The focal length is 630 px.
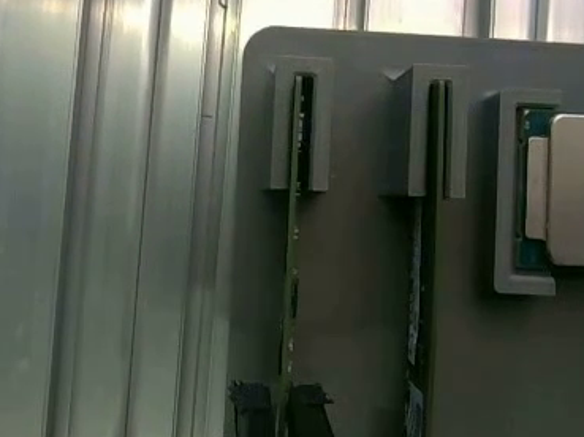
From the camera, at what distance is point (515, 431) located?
193mm

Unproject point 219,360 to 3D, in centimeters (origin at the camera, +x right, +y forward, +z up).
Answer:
(-2.2, 19.1, -4.3)

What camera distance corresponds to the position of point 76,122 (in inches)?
7.31

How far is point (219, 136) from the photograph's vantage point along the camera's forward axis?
0.190 m

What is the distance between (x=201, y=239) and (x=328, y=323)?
0.149 ft

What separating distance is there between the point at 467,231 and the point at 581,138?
4.1cm

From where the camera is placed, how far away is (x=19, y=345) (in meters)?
0.186

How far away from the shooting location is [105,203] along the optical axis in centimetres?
18.7

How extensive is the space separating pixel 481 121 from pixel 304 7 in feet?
0.210

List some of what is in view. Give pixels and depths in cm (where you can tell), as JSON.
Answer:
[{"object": "ram", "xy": [293, 228]}, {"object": "small grey bracket", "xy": [303, 127], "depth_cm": 16.5}, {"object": "holder", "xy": [535, 420], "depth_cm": 19.3}]

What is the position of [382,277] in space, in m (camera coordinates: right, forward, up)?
(0.026, 0.188, -0.017)

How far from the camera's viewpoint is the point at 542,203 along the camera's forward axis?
0.586 ft

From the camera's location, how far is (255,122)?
185 mm

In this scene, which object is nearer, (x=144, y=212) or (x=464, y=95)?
(x=464, y=95)

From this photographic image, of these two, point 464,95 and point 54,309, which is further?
point 54,309

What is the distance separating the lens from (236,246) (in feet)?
0.616

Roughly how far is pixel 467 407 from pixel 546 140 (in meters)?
0.081
